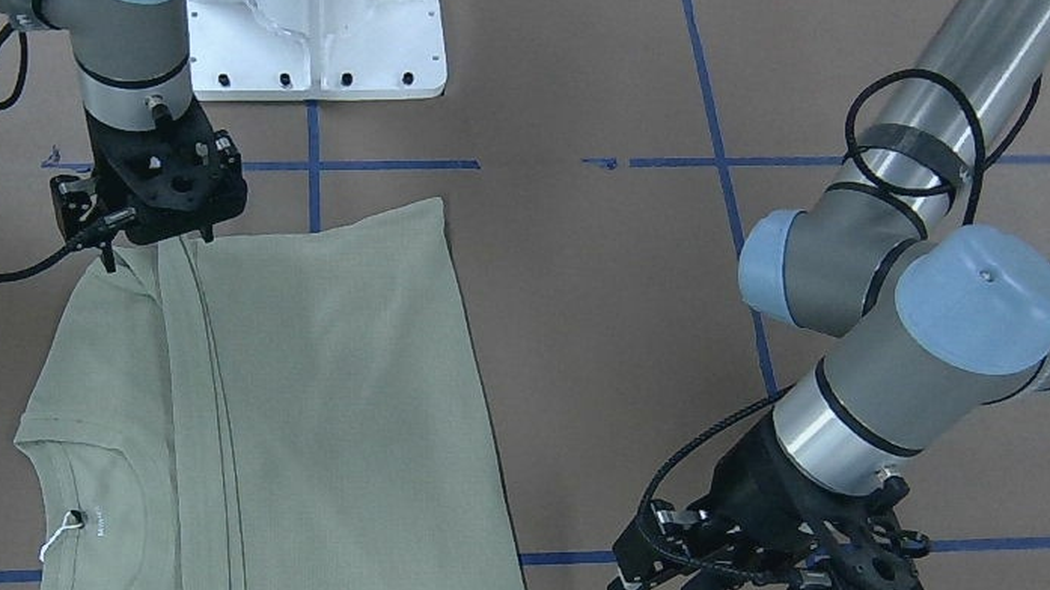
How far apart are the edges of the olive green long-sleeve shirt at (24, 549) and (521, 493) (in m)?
0.402
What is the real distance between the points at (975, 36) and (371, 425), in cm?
51.6
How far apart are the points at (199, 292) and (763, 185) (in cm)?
55.5
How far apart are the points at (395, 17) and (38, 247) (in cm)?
43.0
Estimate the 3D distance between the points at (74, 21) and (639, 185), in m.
0.577
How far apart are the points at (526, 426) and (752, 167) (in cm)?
37.1
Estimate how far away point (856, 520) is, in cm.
59.6
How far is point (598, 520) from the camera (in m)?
0.862
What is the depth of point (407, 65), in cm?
103.7
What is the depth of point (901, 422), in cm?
55.5
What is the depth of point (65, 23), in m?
0.628
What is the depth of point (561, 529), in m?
0.855
